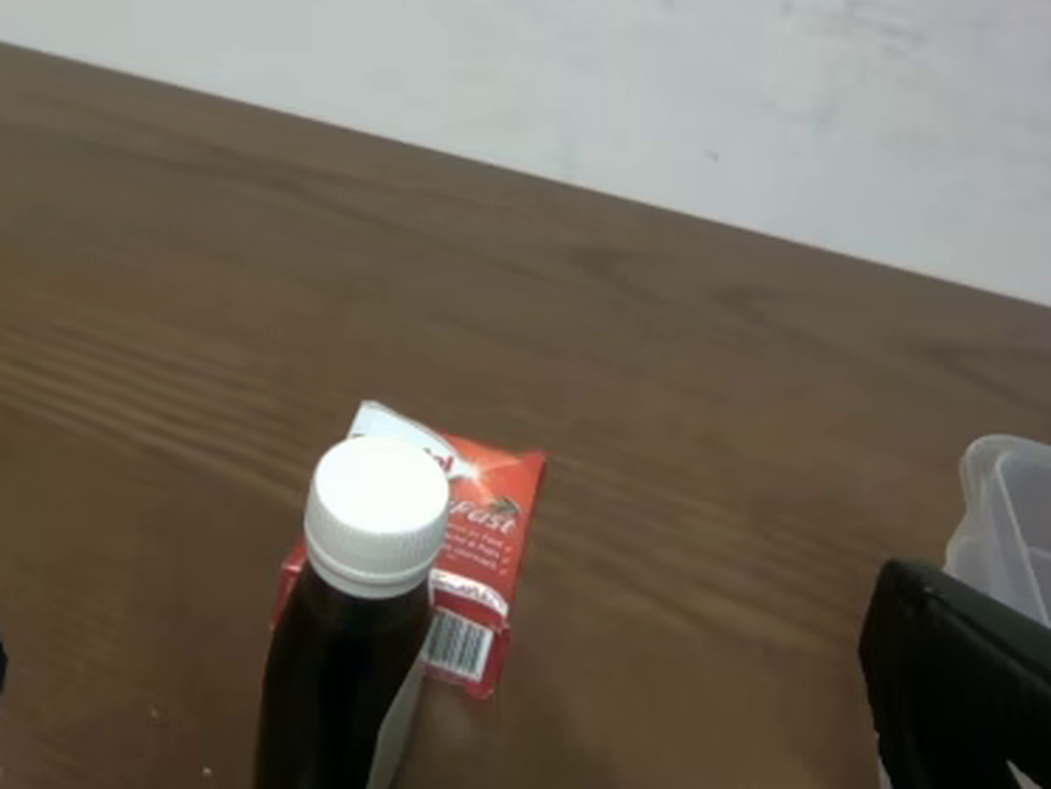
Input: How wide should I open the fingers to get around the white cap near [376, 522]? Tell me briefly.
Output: Probably around 1.1 inches.
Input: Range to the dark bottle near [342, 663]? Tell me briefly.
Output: 7.7 inches from the camera.
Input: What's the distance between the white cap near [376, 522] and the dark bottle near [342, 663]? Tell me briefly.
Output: I'd say 1.4 inches.
